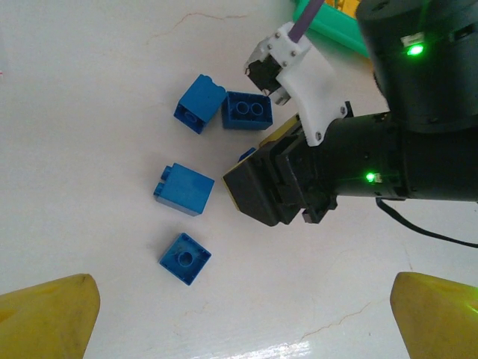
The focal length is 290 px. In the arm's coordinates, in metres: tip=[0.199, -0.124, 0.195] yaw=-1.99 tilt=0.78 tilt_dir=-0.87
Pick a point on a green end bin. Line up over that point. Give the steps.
Green end bin: pixel (334, 24)
Going straight down, the gripper lands at: (167, 265)
Gap right in the image: about 0.176 m
Gap up in the image: about 0.266 m
Image right, in the arm's axes = (cos(yaw), sin(yaw)) = (cos(-1.99), sin(-1.99)) = (-0.407, -0.913)
Image up, in the arm's axes = (-sin(yaw), cos(yaw)) = (0.913, -0.407)
Move = gap right * image right + gap up * image up = 0.176 * (-0.407, -0.913) + 0.266 * (0.913, -0.407) = (0.171, -0.269) m
Target = tip + move = (0.199, -0.124) + (0.171, -0.269) = (0.370, -0.393) m
Length of the move = sqrt(0.171^2 + (-0.269)^2) = 0.319 m
Lined up before moving (within 0.02 m)? 0.319 >= 0.02, so no
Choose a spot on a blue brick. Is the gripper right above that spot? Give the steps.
Blue brick: pixel (199, 104)
Going straight down, the gripper lands at: (167, 265)
Gap right in the image: about 0.021 m
Gap up in the image: about 0.141 m
Image right, in the arm's axes = (cos(yaw), sin(yaw)) = (cos(-1.99), sin(-1.99)) = (-0.407, -0.913)
Image up, in the arm's axes = (-sin(yaw), cos(yaw)) = (0.913, -0.407)
Move = gap right * image right + gap up * image up = 0.021 * (-0.407, -0.913) + 0.141 * (0.913, -0.407) = (0.120, -0.077) m
Target = tip + move = (0.199, -0.124) + (0.120, -0.077) = (0.319, -0.201) m
Length of the move = sqrt(0.120^2 + (-0.077)^2) = 0.143 m
Lined up (within 0.02 m)? 0.143 >= 0.02, so no
